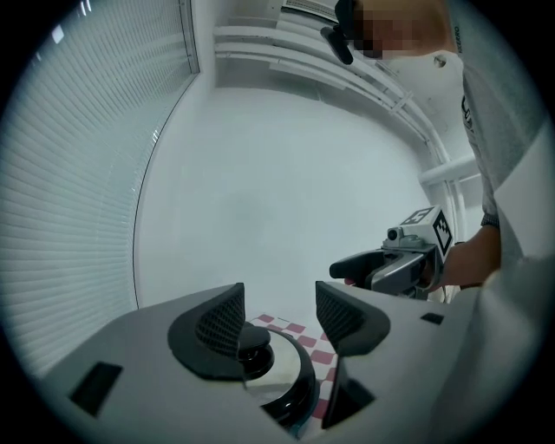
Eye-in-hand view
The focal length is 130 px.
[INFO] depth of pixel 350,191: 92.6 cm
[INFO] pixel 282,327 distance from viewpoint: 54.0 cm
[INFO] closest to lens, pixel 398,243 or pixel 207,197: pixel 398,243
[INFO] direct distance pixel 350,191–pixel 296,140: 56.5 cm
[INFO] range delta pixel 252,97 minus pixel 252,264: 18.3 cm
[INFO] pixel 296,140 observed depth: 89.2 cm
